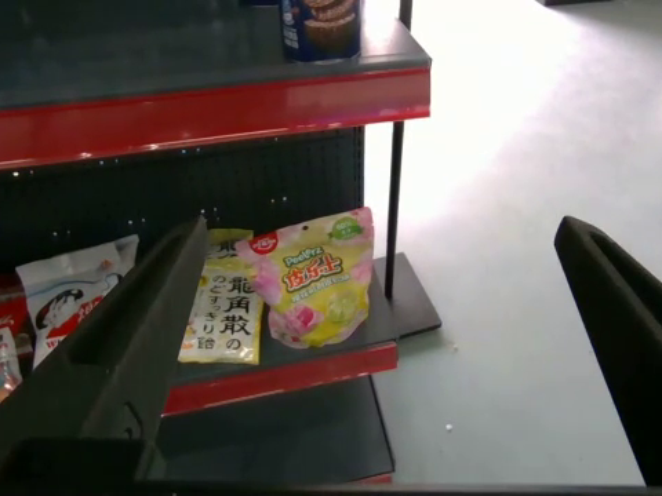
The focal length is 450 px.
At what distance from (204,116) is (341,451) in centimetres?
82.1

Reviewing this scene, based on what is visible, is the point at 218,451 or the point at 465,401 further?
the point at 465,401

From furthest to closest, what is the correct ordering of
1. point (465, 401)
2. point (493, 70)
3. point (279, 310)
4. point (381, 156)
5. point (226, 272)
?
point (493, 70), point (381, 156), point (465, 401), point (226, 272), point (279, 310)

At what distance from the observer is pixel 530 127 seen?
2130 mm

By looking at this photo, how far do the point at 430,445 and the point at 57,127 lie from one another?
111.1 centimetres

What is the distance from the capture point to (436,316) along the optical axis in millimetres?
1343

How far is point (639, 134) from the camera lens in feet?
6.968

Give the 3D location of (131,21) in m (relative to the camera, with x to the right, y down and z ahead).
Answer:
(-0.201, -0.230, 0.463)

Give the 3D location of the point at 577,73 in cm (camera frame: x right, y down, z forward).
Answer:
(137.7, -97.5, 247.9)

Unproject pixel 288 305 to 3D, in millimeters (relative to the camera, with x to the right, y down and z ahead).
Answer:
(-56, 78, 607)

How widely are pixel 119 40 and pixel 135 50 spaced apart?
0.036m

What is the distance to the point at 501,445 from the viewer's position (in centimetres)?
115.6

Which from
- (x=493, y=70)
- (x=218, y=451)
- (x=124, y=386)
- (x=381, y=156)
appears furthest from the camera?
(x=493, y=70)

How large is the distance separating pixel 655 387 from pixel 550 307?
4.939 feet

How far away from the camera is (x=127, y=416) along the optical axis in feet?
0.260

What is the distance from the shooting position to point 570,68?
2.518 meters

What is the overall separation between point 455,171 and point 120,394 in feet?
6.356

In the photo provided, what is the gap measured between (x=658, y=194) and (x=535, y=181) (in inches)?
20.75

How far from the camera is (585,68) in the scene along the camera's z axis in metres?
2.520

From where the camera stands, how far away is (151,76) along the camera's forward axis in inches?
13.88

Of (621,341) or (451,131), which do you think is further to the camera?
(451,131)

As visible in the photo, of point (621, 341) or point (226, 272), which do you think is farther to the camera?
point (226, 272)

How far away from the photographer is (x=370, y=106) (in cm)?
36.6
